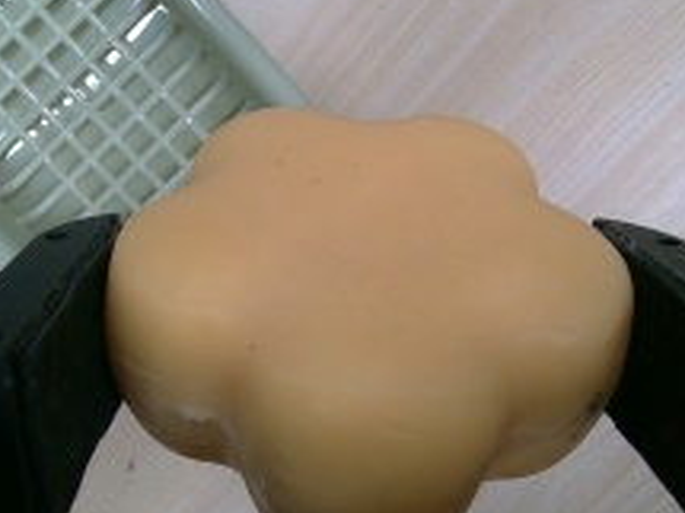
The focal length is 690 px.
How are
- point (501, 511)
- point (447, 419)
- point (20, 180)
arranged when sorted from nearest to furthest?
point (447, 419)
point (20, 180)
point (501, 511)

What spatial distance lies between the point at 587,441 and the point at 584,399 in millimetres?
140

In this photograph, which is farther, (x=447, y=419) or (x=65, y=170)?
(x=65, y=170)

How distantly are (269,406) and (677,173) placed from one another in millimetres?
175

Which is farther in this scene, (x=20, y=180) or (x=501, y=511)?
(x=501, y=511)

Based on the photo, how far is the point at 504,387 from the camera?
0.075m

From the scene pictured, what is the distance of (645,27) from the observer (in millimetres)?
202

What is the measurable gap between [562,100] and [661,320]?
0.130 m

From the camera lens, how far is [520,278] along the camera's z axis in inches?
3.16

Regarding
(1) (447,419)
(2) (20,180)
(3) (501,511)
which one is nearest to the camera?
(1) (447,419)

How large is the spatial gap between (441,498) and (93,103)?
15.5cm

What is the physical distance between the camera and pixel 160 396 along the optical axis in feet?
0.256

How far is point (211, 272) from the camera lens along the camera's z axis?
7.8 centimetres

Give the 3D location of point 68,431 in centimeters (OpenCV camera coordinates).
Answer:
(-3.1, 2.0, 7.5)

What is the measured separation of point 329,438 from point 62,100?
15.2 centimetres

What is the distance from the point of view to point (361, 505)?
0.221 feet

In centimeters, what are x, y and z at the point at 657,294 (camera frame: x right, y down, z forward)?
(3.8, 0.5, 8.6)

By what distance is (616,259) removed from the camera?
0.088 metres

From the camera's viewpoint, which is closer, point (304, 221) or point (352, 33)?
point (304, 221)

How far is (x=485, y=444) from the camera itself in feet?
0.234

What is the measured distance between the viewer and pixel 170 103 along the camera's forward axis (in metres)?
0.189

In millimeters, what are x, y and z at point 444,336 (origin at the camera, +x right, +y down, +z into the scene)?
(11, 8, 74)
